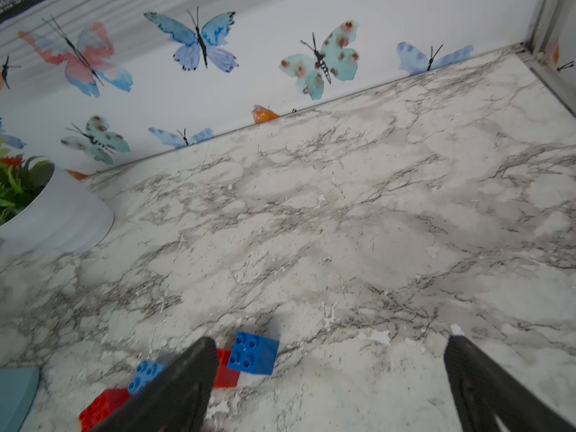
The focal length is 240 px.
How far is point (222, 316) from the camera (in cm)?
31.0
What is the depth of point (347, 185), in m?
0.358
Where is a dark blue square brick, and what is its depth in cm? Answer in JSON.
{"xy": [255, 351], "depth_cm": 23.9}
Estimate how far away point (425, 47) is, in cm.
42.5
